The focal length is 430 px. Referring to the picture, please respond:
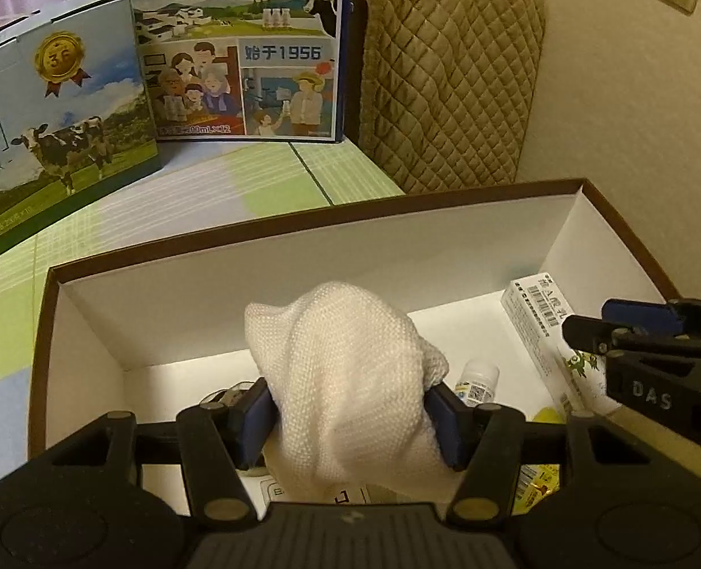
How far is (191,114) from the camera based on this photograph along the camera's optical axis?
417mm

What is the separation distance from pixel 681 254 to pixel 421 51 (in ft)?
1.782

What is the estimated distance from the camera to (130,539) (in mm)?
48

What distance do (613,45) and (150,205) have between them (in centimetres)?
71.8

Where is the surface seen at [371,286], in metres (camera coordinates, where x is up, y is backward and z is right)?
(-0.001, -0.276, 0.013)

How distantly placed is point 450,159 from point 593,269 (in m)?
0.483

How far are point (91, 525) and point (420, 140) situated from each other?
25.46 inches

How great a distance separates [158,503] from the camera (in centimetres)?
5.7

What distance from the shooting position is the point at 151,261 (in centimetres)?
20.4

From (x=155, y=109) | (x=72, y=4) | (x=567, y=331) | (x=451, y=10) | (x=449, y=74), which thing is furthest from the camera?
(x=449, y=74)

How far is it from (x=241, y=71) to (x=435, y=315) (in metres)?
0.300

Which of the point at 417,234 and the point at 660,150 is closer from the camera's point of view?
the point at 417,234

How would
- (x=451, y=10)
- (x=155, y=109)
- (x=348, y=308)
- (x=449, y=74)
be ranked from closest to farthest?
(x=348, y=308)
(x=155, y=109)
(x=451, y=10)
(x=449, y=74)

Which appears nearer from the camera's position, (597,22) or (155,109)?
(155,109)

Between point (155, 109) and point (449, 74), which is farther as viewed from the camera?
point (449, 74)

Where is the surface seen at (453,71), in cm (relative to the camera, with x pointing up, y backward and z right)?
(32.6, -58.4, 15.7)

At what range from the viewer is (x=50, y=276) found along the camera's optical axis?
0.183 m

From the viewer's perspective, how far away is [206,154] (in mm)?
433

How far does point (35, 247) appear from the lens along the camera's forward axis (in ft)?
1.108

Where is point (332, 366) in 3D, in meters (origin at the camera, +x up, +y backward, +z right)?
(-0.025, -0.130, -0.005)

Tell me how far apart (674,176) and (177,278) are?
718 millimetres

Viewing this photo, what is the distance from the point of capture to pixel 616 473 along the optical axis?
0.061m

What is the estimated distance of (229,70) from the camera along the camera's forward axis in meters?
0.380
